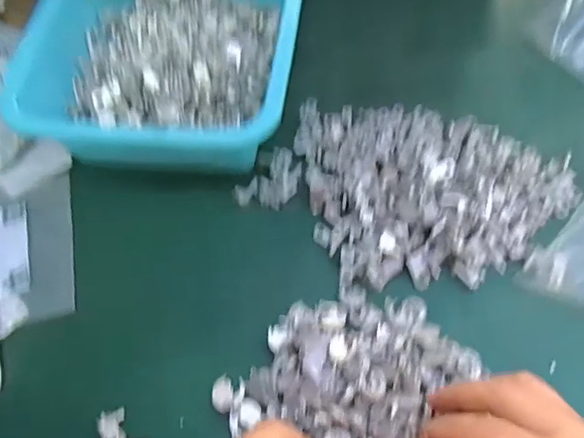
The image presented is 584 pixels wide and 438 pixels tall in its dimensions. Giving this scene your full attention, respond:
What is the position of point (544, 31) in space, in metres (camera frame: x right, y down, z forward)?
(0.226, -0.167, 0.466)

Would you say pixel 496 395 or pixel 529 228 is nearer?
pixel 496 395

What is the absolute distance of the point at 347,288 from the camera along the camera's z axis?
14.13 inches

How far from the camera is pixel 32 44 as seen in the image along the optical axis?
1.283 ft

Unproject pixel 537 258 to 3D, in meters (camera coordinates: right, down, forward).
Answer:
(0.175, 0.028, 0.358)

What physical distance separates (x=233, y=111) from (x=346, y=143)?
0.301 feet

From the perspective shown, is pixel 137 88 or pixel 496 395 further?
pixel 137 88

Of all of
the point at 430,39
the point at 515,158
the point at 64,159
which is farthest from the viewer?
the point at 430,39

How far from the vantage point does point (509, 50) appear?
47.3 cm

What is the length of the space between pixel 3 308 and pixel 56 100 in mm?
154

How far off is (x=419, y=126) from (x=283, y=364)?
218 millimetres

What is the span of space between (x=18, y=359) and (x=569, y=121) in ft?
1.516

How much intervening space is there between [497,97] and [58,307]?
0.396 m

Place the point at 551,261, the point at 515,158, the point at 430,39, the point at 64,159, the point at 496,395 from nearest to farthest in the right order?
the point at 496,395 < the point at 551,261 < the point at 515,158 < the point at 64,159 < the point at 430,39

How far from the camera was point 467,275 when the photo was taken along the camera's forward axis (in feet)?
1.160

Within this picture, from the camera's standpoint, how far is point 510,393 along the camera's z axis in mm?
245

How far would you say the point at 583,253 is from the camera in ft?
1.134

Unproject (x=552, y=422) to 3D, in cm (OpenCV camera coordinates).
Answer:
(12.0, 9.4, 22.6)

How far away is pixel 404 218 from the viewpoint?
1.212 feet

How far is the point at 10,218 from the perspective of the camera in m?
0.406

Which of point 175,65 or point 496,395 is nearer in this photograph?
point 496,395

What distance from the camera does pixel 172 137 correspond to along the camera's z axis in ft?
1.162

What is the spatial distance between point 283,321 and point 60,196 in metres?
0.207
